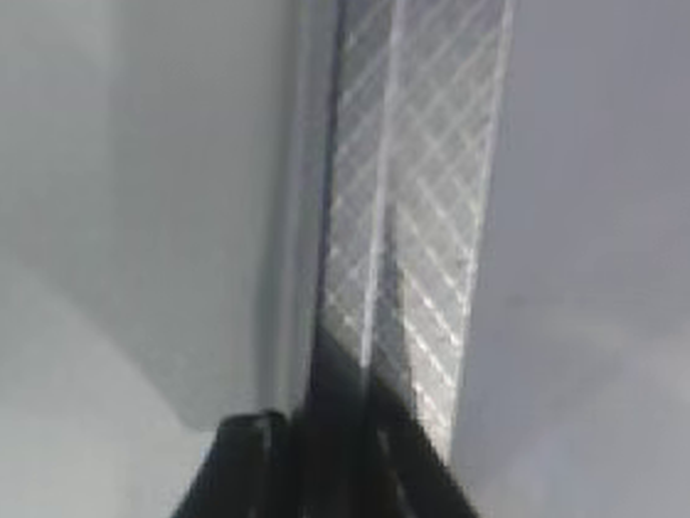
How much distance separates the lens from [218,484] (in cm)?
10.1

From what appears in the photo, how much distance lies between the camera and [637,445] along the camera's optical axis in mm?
158

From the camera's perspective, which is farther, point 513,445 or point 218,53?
point 513,445

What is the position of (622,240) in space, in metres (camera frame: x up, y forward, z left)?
(0.002, 0.142, -0.032)

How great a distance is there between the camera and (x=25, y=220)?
12.6 cm

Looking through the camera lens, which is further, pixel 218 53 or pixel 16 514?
pixel 16 514

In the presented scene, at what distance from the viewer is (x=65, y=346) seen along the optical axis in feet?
0.443

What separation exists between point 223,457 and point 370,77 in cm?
4.1

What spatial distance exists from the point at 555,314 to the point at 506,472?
0.023m

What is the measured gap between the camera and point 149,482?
0.484 ft

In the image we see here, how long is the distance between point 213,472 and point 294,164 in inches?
1.43

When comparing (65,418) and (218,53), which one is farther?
(65,418)

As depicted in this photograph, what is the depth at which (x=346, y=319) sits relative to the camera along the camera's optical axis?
0.443ft

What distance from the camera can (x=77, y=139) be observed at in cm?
12.2

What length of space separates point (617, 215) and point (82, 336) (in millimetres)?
62

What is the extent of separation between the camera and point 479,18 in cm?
12.2

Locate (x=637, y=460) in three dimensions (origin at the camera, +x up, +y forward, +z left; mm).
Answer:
(-26, 159, -37)

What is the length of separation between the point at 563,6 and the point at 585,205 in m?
0.024

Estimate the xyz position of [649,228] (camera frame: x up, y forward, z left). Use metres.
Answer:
(0.004, 0.141, -0.035)

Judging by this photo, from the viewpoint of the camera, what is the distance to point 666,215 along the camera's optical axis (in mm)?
141

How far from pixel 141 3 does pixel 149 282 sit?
32 millimetres
